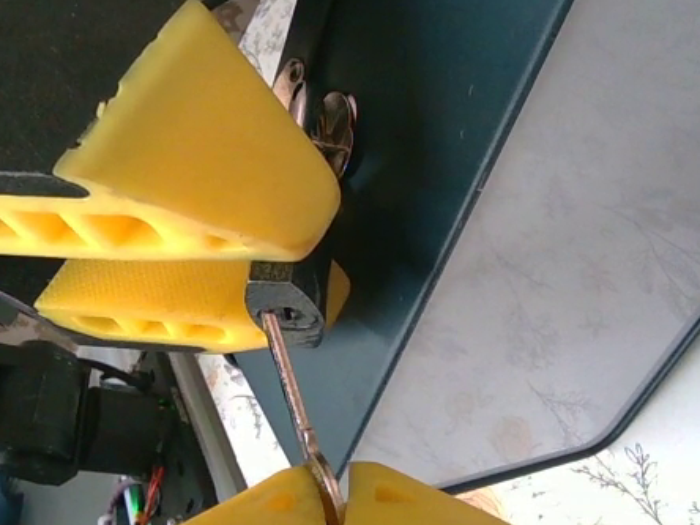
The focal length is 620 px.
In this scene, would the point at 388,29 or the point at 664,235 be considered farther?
the point at 664,235

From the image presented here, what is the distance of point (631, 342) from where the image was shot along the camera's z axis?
171mm

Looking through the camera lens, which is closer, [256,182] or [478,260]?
[256,182]

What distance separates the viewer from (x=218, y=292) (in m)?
0.123

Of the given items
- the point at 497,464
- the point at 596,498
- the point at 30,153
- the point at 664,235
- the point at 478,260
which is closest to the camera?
the point at 30,153

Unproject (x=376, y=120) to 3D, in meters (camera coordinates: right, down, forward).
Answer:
(0.005, -0.029, 0.125)

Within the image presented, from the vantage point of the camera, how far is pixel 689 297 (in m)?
0.170

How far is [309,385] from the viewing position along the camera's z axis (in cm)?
14.8

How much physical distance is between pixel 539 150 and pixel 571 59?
16 millimetres

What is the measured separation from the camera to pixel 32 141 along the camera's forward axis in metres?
0.083

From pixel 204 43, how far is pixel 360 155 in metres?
0.046

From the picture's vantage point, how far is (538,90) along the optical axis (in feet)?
0.327

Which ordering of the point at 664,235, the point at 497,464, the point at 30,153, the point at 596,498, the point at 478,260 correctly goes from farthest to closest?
the point at 596,498 → the point at 497,464 → the point at 664,235 → the point at 478,260 → the point at 30,153

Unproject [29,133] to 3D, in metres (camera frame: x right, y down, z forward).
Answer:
(-0.045, -0.018, 0.083)

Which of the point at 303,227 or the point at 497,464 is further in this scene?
the point at 497,464

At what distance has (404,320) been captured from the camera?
120 mm

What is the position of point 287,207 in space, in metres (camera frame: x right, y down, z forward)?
(-0.010, -0.008, 0.094)

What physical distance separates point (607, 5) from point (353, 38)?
5.4cm

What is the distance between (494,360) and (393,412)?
0.027 m

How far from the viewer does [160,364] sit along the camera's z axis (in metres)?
0.514

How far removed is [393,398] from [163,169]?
0.237ft

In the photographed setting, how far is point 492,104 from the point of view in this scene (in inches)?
3.97

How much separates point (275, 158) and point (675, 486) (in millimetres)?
178
